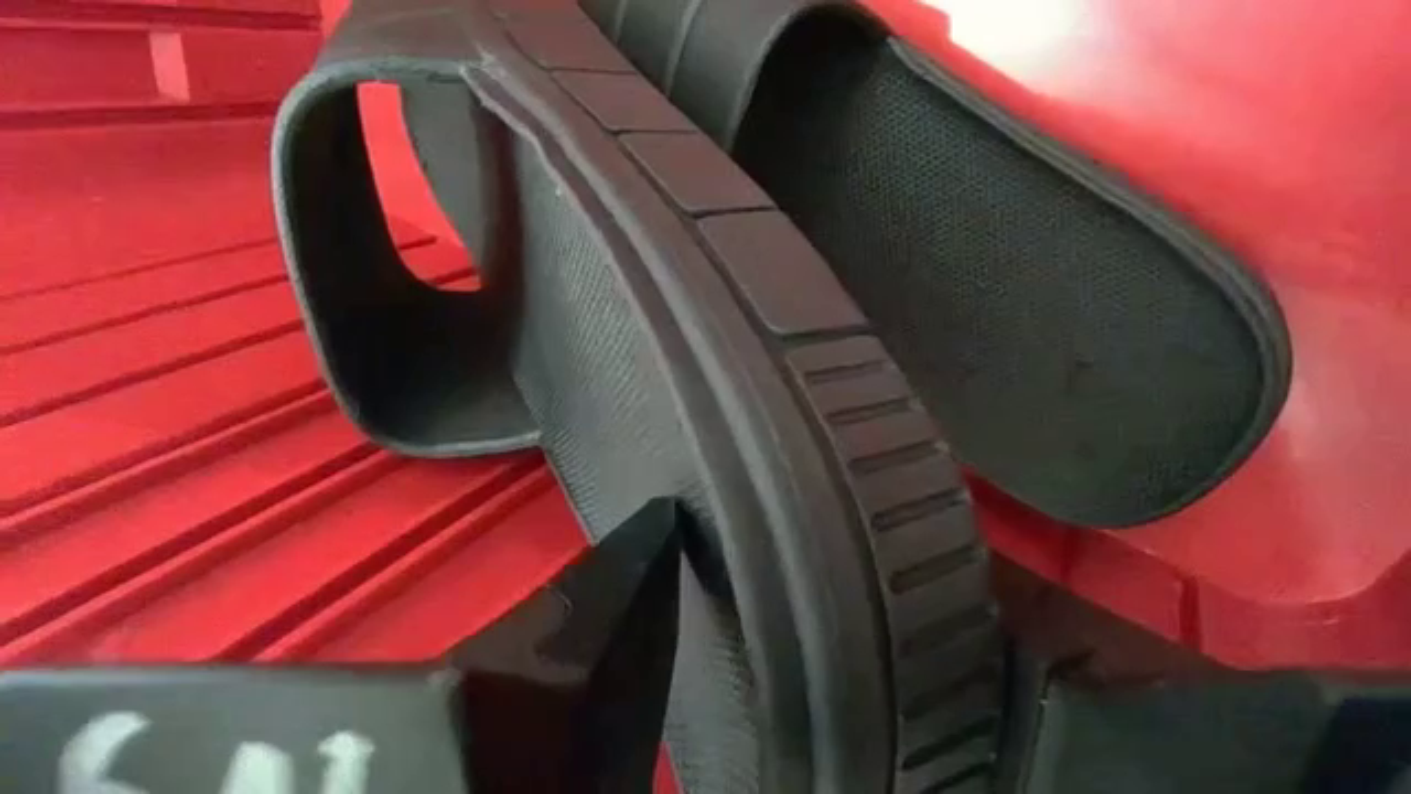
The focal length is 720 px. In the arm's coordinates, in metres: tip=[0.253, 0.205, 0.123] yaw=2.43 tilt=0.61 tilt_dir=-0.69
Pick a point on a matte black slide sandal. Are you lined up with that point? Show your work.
Matte black slide sandal: at (728, 420)
Spot straight below the gripper: (776, 529)
Gap right in the picture ≈ 0.008 m, ignoring height (the point only appears left of the landing spot because of the viewpoint)
Gap up in the picture ≈ 0.028 m
Picture right, in the arm's axes = (cos(yaw), sin(yaw)) = (cos(2.43), sin(2.43)) = (-0.757, 0.653)
Picture up, in the arm's axes = (-sin(yaw), cos(yaw)) = (-0.653, -0.757)
Move = gap right × picture right + gap up × picture up = 0.008 × (-0.757, 0.653) + 0.028 × (-0.653, -0.757) = (-0.024, -0.016) m
Goal = tip + move = (0.253, 0.205) + (-0.024, -0.016) = (0.229, 0.189) m
Length of the move = √((-0.024)² + (-0.016)²) = 0.029 m
Lined up (within 0.02 m)? 0.029 ≥ 0.02, so no
